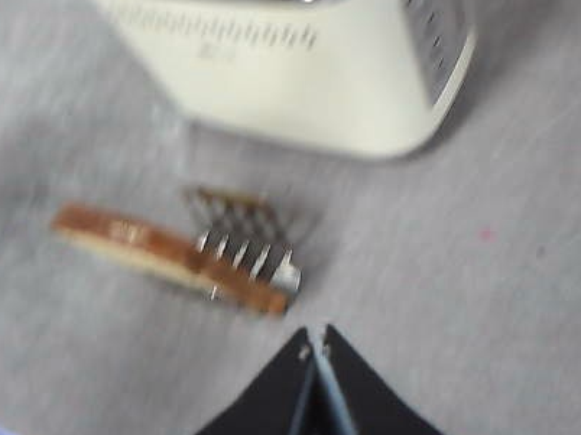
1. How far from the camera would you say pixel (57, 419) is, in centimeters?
48.7 cm
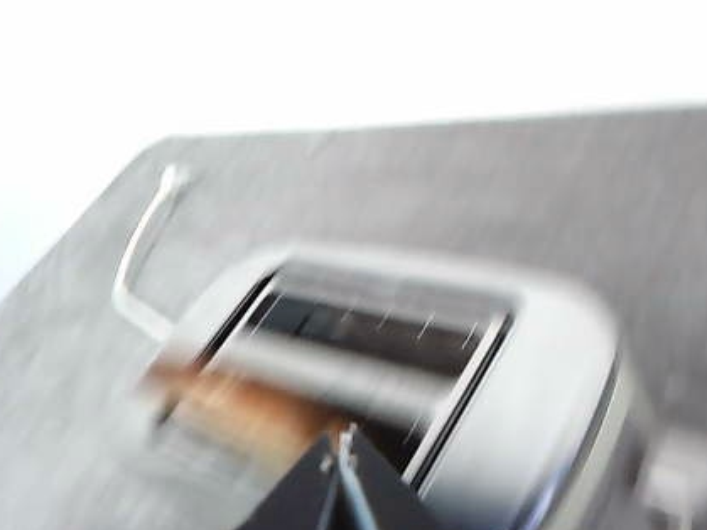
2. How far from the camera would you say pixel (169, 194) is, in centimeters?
96.9 cm
